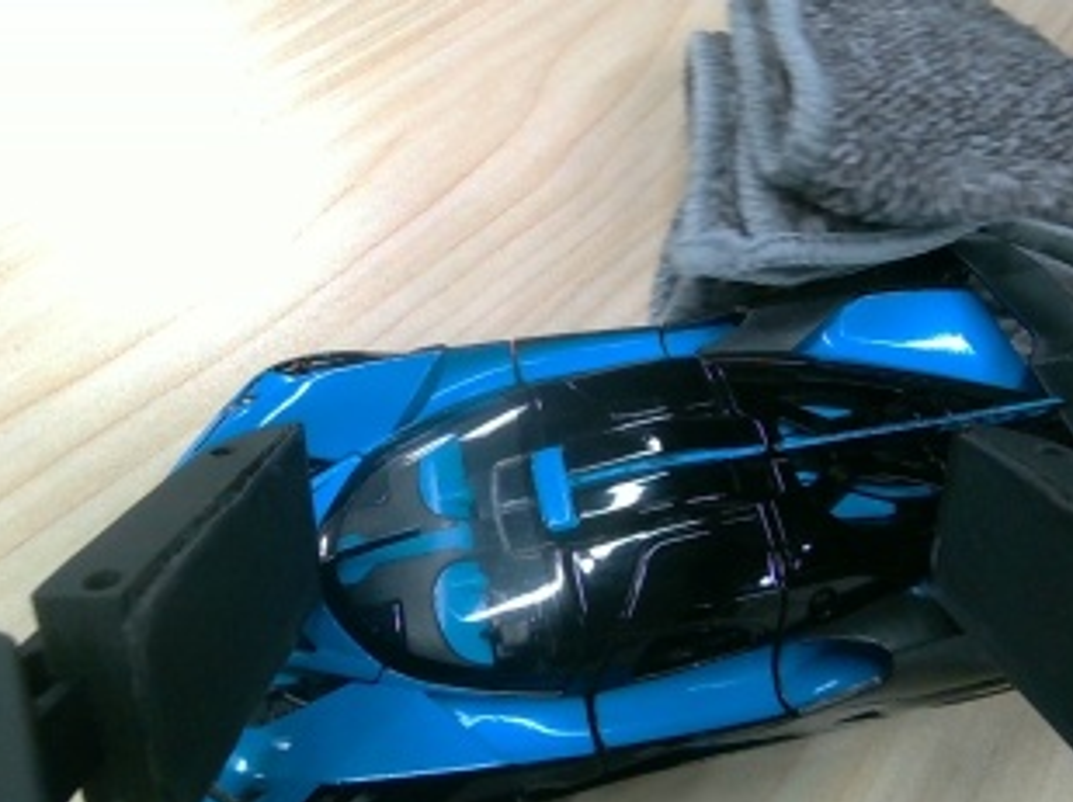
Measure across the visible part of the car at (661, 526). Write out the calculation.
Actual span: about 6.2 cm
Edges: (628, 331), (700, 755)
Span in the image = sqrt((700 - 628)^2 + (755 - 331)^2) = 430 px
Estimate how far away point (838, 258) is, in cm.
11.9
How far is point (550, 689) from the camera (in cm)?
9.2
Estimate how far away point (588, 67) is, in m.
0.198
